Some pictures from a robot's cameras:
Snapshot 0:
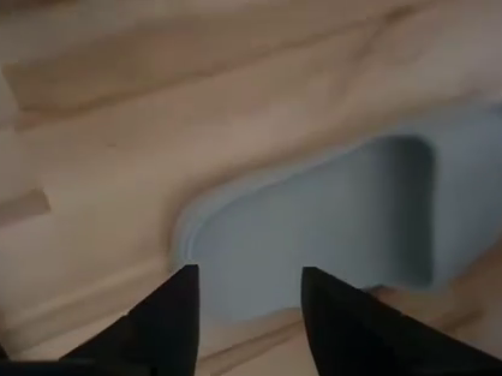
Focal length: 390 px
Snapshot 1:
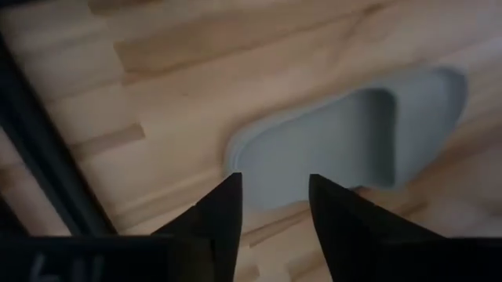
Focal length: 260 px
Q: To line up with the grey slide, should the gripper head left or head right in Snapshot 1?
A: Right
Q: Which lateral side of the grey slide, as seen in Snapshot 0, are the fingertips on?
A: Left
